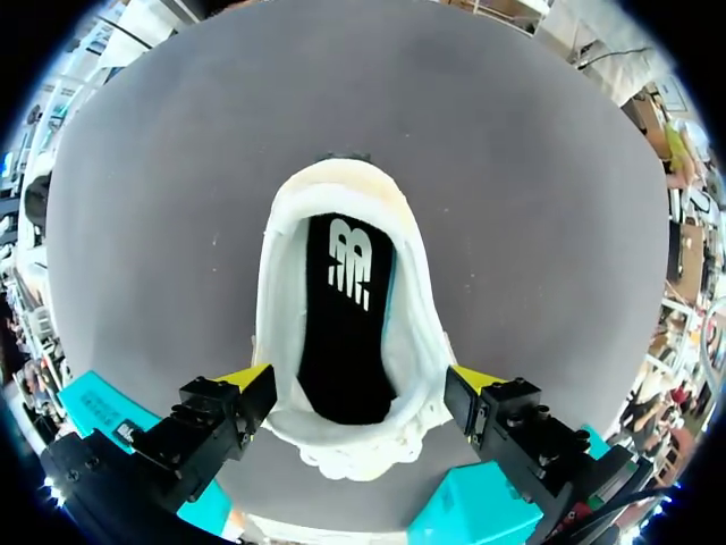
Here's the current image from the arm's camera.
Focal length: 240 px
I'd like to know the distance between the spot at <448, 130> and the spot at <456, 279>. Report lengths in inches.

~5.4 inches.

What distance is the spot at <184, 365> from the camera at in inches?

~8.8 inches.

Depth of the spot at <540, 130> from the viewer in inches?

~6.7 inches.

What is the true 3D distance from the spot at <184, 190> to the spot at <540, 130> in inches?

~15.1 inches.

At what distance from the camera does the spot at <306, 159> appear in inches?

~7.1 inches.

